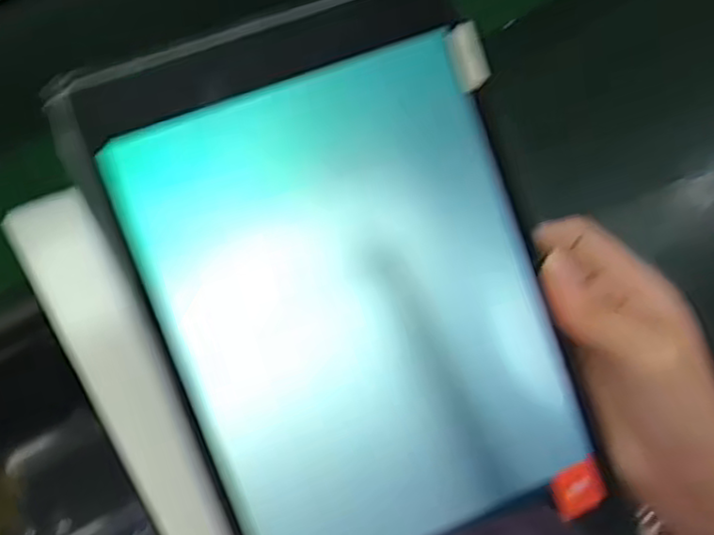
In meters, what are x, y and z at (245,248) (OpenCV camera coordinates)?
(-0.047, -0.007, 0.271)

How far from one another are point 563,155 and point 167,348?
36.32 inches

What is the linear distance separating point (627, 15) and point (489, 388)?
729 millimetres

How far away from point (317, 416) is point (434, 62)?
154 millimetres

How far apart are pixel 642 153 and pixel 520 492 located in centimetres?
74.1

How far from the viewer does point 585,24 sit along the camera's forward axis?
0.957 m

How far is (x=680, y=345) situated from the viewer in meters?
0.286

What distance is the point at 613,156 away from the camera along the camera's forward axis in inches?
38.98

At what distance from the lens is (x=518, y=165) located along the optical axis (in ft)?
3.803

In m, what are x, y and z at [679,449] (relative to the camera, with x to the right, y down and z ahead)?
(0.126, 0.074, 0.290)

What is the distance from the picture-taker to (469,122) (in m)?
0.298

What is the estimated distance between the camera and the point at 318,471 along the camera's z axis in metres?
0.274

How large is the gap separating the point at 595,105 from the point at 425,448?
0.799 m

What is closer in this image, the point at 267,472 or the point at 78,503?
the point at 267,472

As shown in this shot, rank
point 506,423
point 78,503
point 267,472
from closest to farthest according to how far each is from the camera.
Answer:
point 267,472 < point 506,423 < point 78,503

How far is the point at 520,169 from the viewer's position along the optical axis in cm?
115.7

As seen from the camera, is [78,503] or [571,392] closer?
[571,392]

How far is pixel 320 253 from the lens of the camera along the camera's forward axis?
0.909 feet

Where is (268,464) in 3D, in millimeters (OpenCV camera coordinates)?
(-37, 80, 266)

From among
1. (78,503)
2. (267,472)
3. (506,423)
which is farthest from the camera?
(78,503)

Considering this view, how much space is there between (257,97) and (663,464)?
22.3cm

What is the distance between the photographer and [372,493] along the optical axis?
0.277m
